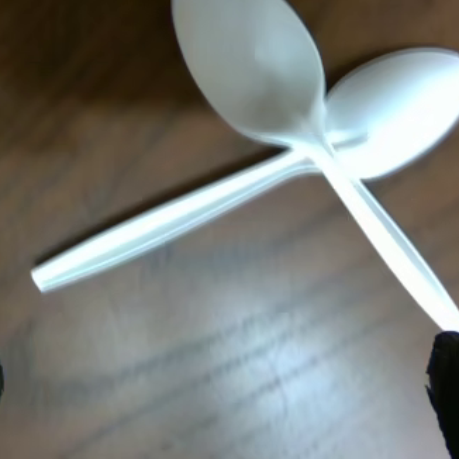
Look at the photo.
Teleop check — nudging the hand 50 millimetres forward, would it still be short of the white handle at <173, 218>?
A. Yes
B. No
A. Yes
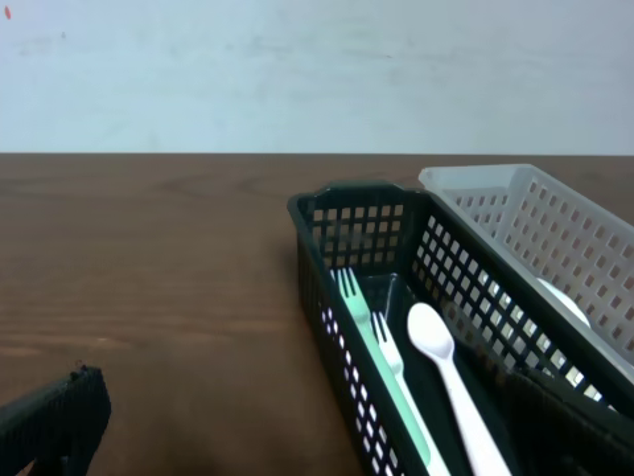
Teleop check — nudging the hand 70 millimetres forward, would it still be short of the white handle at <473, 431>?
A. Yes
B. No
A. Yes
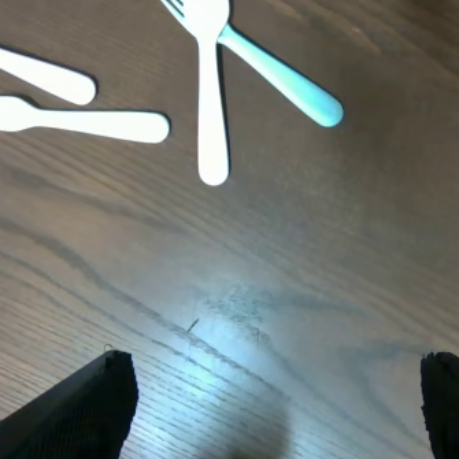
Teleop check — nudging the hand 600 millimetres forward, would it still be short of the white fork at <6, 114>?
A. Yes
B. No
B. No
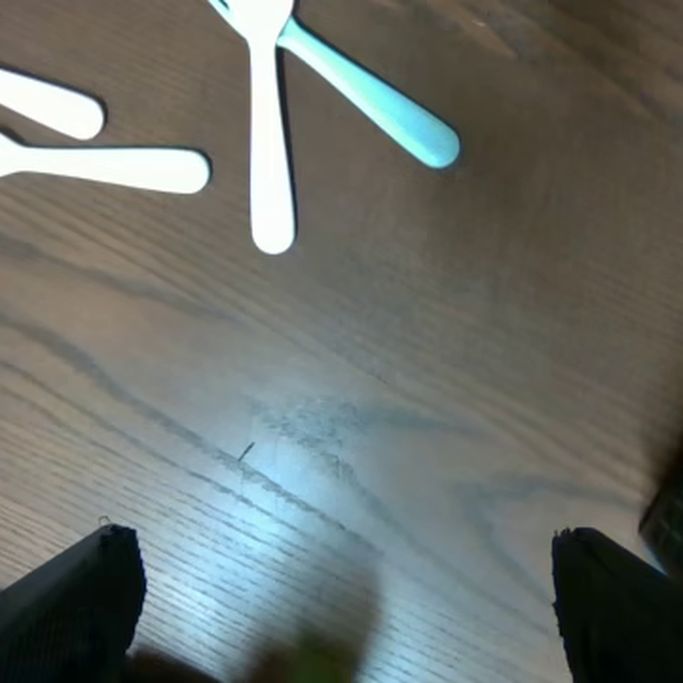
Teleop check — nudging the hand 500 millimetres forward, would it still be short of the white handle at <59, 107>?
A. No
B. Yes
A. No
